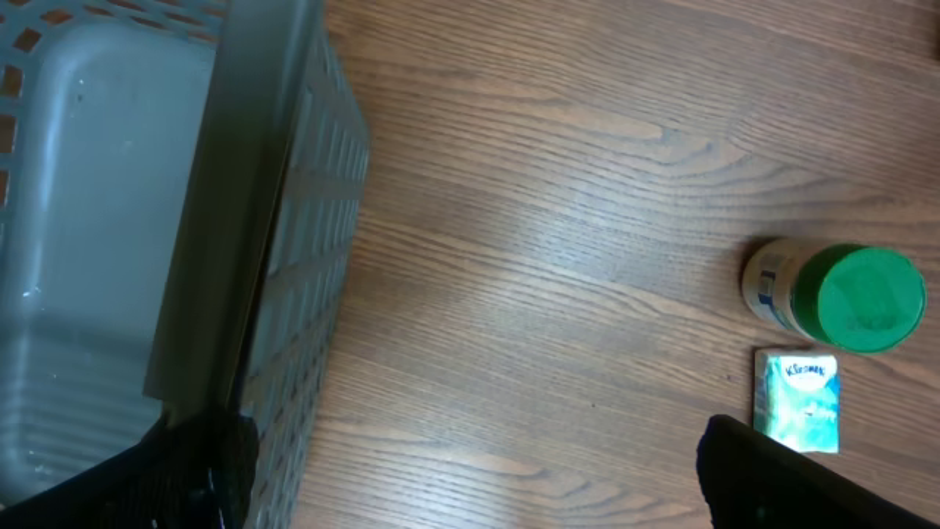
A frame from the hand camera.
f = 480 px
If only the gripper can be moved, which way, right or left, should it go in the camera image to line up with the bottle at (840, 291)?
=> right
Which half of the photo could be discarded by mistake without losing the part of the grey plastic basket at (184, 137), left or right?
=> right
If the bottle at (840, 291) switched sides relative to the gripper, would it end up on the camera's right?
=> no
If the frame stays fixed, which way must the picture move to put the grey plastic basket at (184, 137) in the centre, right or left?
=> right
